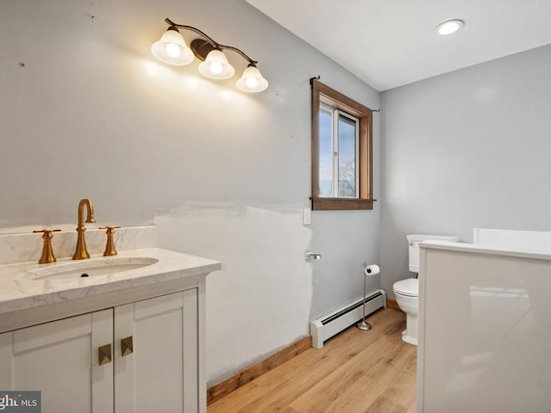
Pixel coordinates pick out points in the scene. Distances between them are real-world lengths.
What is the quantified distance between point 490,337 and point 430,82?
2546 millimetres

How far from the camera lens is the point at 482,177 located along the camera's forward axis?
2479mm

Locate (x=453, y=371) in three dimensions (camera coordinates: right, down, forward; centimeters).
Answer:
(79, 73, 121)

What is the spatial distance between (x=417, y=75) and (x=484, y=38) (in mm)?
666

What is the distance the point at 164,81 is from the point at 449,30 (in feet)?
6.73

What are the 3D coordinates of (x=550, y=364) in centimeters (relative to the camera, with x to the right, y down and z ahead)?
(102, 58, 100)

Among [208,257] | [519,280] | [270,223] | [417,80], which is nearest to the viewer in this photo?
[519,280]

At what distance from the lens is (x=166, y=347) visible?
37.6 inches

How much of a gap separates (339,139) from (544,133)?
1.64 meters

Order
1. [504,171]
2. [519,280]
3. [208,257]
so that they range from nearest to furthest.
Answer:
[519,280] → [208,257] → [504,171]

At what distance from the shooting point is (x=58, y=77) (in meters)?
1.13

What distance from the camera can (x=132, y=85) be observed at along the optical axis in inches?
51.6

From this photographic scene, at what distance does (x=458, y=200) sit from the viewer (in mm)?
2608

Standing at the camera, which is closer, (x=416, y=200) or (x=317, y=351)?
(x=317, y=351)

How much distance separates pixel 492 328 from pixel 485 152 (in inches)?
76.6

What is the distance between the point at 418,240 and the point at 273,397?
1.92m

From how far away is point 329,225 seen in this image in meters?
2.42

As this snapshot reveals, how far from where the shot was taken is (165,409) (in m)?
0.95

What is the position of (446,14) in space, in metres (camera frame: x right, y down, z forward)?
(1.16, -1.30, 1.85)

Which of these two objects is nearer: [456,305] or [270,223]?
[456,305]

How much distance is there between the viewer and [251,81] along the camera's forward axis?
1639mm

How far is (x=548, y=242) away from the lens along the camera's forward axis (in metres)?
2.03
